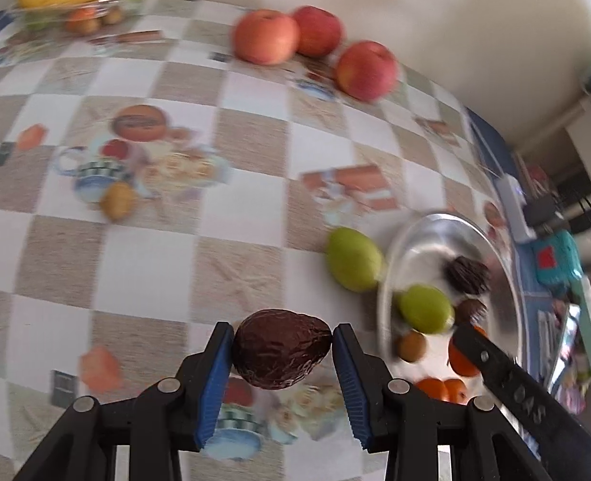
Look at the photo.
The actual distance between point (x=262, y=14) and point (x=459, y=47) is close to 36.5 cm.
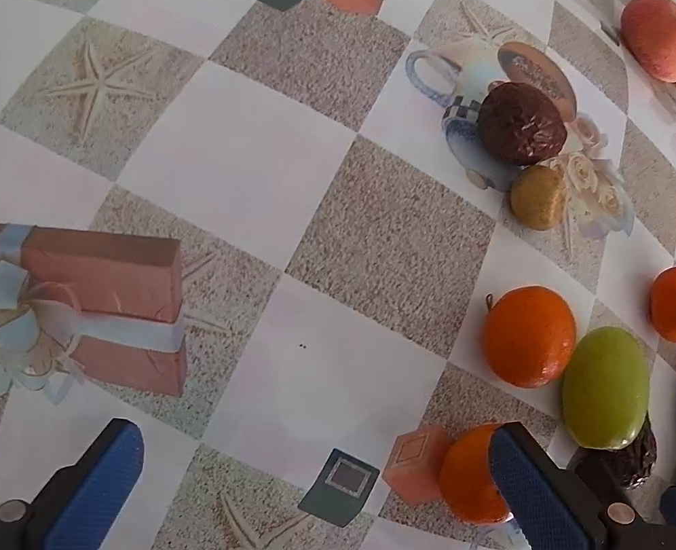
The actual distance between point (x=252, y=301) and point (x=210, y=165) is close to 4.9 cm.
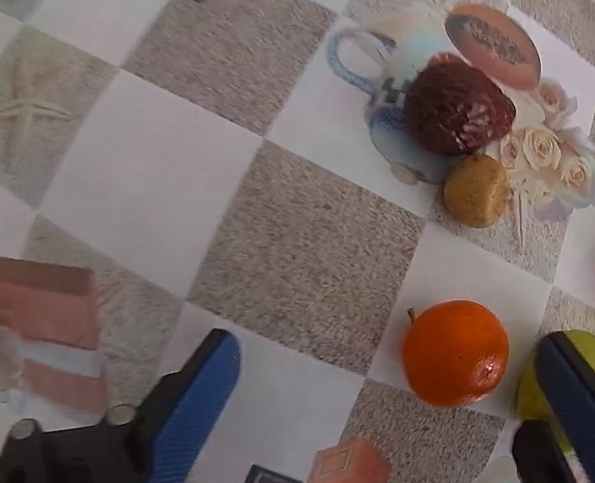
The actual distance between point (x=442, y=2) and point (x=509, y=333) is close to 14.7 cm.
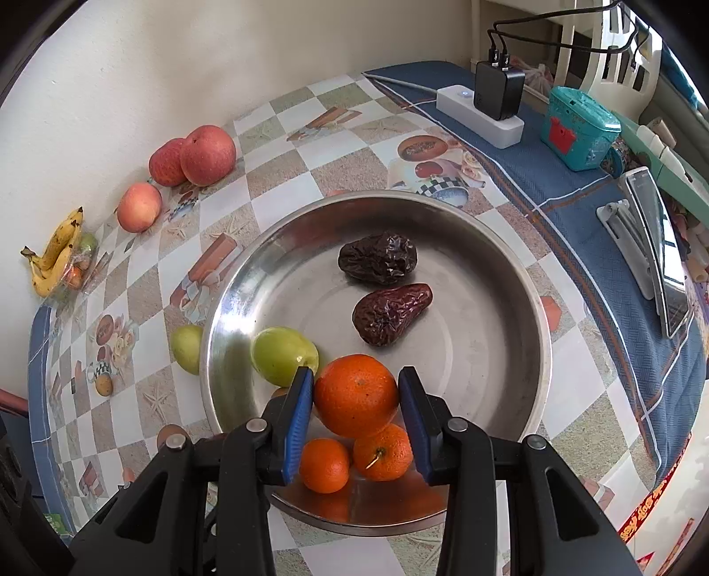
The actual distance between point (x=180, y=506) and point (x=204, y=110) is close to 49.7 cm.
